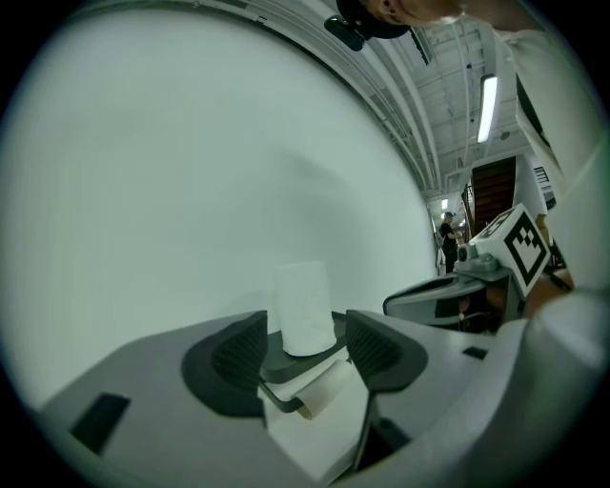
Pixel (203, 213) to pixel (380, 226), how far in mm? Tell me briefly.

About 564 mm.

What is the true 3D distance from pixel (193, 176) to pixel (332, 219) in mm? Tell me briefly.

~277 mm

Pixel (193, 176): less than 90 mm from camera? Yes or no?

No.

Estimate the depth separation of pixel (380, 226) relative to pixel (203, 213). Answer in mm. Tell me briefly.

Close to 365 mm.

Which lies at the greater depth: pixel (374, 156) or pixel (332, 219)? Tell me briefly.

It would be pixel (374, 156).

What's the depth of pixel (203, 256) in this frame in mm? Tell me briefly.

Roughly 157 mm from the viewpoint.

Say whether pixel (394, 152) is located less than 600 mm from the camera that shot this. Yes or no?

No.

